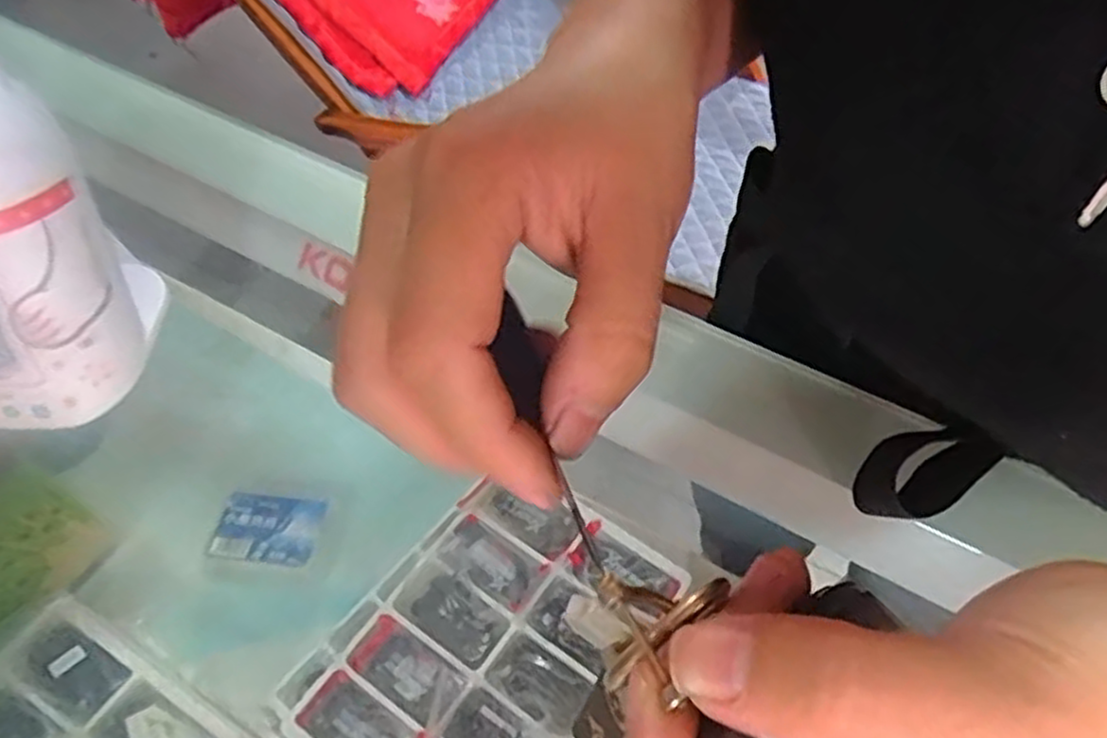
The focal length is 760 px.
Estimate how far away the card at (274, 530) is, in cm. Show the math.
Edge pixels: (217, 523), (318, 535)
True size: about 7.9 cm
Size in pixels = sqrt((318 - 217)^2 + (535 - 523)^2) = 102 px
Depth = focal length * true size / size in pixels = 760 * 7.9 / 102 = 58.9 cm
